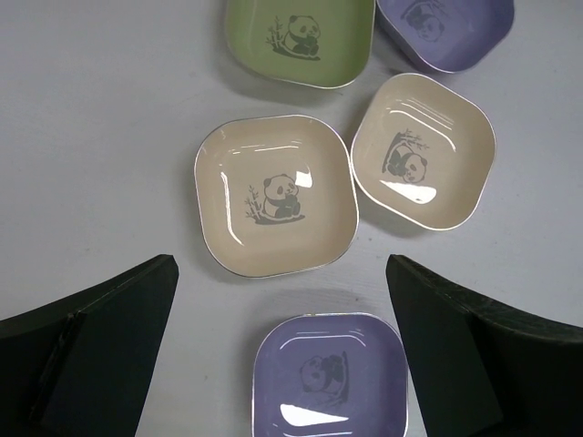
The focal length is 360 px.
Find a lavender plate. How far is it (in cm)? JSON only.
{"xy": [446, 35], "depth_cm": 40.1}
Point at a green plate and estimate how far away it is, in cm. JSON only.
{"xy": [312, 43], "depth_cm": 37.2}
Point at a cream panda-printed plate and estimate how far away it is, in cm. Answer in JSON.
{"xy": [276, 193], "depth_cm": 35.3}
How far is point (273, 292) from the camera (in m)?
0.345
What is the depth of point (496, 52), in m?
0.414
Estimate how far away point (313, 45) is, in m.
0.372
